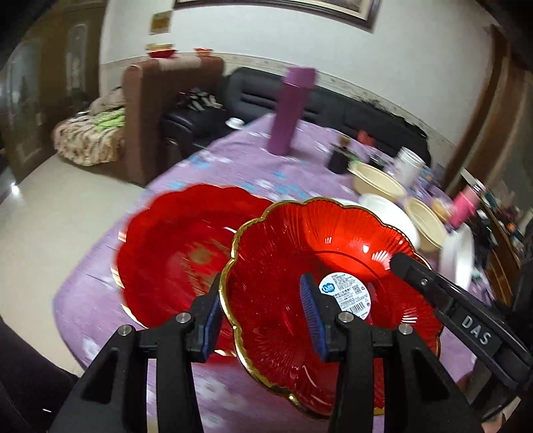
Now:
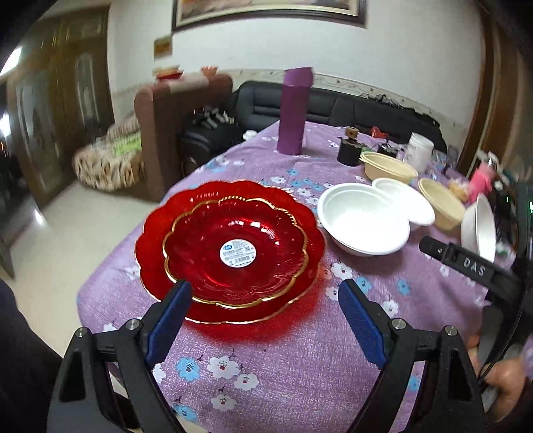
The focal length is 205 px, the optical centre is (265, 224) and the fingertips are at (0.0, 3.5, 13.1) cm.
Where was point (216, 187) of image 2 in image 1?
[204, 191]
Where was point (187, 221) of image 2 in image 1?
[171, 227]
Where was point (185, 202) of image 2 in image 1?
[171, 205]
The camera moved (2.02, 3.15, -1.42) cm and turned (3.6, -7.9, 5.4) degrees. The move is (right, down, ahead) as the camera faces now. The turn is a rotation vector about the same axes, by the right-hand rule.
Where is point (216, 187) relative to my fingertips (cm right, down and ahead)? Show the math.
Same point in image 1: (204, 191)
Lens distortion: small
Without the rotation = (204, 191) rotated by (-3.6, 7.9, -5.4) degrees = (232, 209)
Disparity in y = 209 - 187 = 22 px
Pixels from centre = 209 - 224 = -15 px
Depth = (focal length × move down - pixels from centre × move ahead) / disparity = (205 × 3.15 - (-15) × (-1.42)) / 22 = (645.75 - 21.3) / 22 = 624.45 / 22 = 28.4 cm
Right of the camera ≈ -7.1 cm
Down from the camera ≈ -5.2 cm
From the fingertips = (right, down, depth) - fingertips = (-7.1, -5.2, 28.4) - (0.0, 3.5, 13.1) = (-7.1, -8.7, 15.3) cm
Would the fingertips close on that exact spot? no
